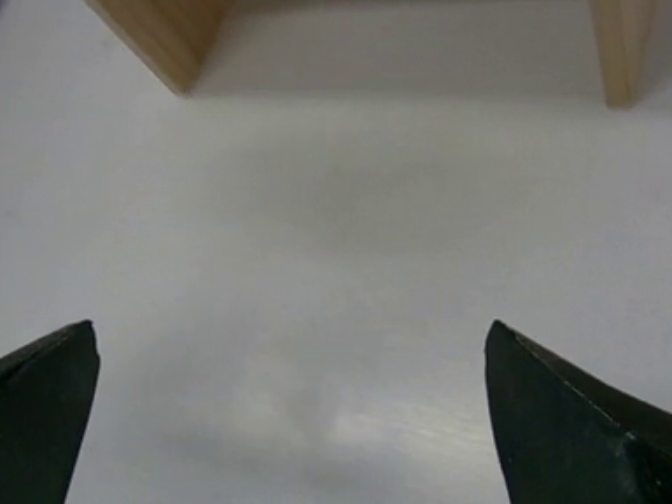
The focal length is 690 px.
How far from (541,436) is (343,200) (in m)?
0.397

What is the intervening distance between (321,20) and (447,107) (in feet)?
0.548

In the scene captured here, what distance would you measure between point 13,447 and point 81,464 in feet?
1.419

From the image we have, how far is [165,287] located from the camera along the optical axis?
1.769ft

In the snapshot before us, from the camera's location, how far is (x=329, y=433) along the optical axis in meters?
0.428

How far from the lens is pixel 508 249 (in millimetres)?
431

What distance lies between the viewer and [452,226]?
455 millimetres

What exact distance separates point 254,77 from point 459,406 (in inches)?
13.62

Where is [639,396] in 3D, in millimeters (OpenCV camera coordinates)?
(159, 76, 364)

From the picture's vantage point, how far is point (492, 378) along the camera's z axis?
0.143m

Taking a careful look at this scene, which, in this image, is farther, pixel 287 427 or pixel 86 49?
pixel 86 49

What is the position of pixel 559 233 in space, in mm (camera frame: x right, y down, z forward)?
(135, -11, 422)

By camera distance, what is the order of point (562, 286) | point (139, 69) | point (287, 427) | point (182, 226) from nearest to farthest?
point (562, 286) < point (287, 427) < point (182, 226) < point (139, 69)

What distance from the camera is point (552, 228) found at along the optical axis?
1.393 ft

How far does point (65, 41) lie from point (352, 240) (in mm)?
488

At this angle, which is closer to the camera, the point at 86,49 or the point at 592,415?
the point at 592,415

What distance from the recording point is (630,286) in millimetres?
390

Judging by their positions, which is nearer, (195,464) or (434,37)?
(195,464)

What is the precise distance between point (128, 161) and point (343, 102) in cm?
21.7

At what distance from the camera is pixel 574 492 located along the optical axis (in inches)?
3.84

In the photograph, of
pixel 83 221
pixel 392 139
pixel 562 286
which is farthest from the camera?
pixel 83 221

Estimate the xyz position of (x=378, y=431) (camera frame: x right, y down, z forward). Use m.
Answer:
(0.026, 0.108, 0.414)

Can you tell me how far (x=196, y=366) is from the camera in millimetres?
493
